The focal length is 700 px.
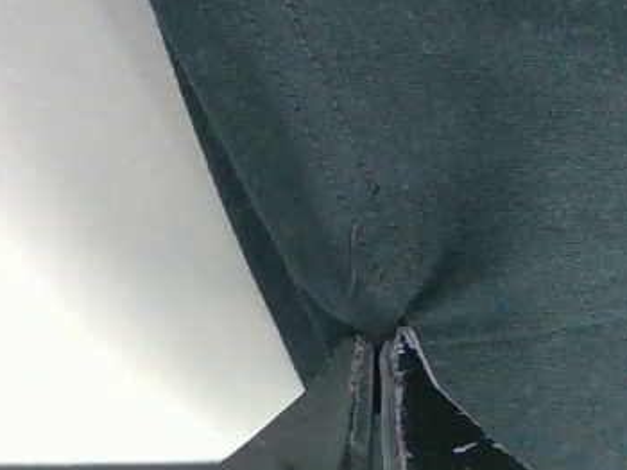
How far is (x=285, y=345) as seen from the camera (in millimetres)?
157

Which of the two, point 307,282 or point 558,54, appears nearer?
point 558,54

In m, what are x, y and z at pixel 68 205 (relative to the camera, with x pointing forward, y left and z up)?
(0.152, 0.051, 0.006)

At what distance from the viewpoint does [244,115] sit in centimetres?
13.7

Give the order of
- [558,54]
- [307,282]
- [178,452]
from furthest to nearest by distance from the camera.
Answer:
[178,452] > [307,282] > [558,54]

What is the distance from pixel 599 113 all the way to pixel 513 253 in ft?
0.104

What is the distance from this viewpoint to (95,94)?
14.0cm

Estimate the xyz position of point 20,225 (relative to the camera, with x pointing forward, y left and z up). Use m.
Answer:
(0.156, 0.063, 0.002)

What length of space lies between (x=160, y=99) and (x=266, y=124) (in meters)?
0.021

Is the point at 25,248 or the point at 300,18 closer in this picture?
the point at 300,18

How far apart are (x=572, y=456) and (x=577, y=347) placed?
30 mm

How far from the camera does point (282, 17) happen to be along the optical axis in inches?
5.14

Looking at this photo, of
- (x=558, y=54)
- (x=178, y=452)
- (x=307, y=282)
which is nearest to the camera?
(x=558, y=54)

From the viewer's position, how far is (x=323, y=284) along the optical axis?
5.74 inches

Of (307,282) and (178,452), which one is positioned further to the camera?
(178,452)

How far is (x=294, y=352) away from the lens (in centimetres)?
15.7

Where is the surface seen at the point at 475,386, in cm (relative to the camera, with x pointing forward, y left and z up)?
(15.3, -3.6, -3.4)

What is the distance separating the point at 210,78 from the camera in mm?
135

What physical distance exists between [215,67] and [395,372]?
0.066 meters

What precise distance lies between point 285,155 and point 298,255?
0.021m

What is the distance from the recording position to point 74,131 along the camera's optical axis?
0.144 m

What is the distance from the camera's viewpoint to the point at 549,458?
15.8 centimetres

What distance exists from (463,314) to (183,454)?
0.264 ft
